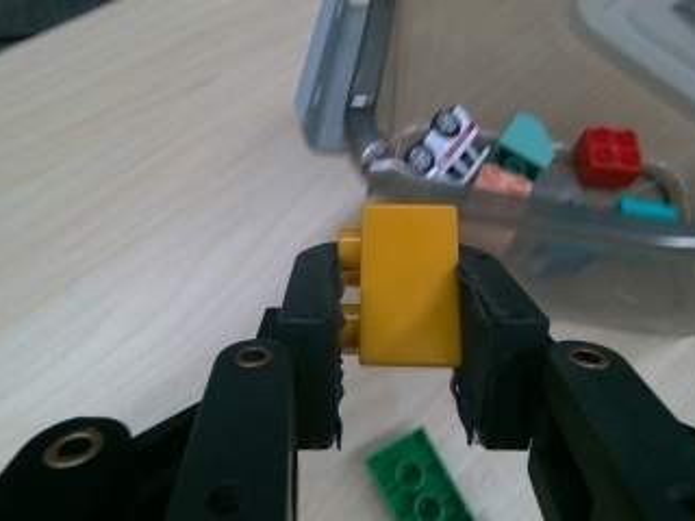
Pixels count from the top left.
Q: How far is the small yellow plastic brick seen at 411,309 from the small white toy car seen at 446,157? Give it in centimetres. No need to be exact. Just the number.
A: 19
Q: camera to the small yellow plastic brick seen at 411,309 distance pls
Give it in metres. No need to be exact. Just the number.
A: 0.09
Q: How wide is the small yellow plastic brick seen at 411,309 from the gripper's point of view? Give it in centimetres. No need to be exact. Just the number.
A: 2
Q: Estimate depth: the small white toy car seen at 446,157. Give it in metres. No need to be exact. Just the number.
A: 0.26
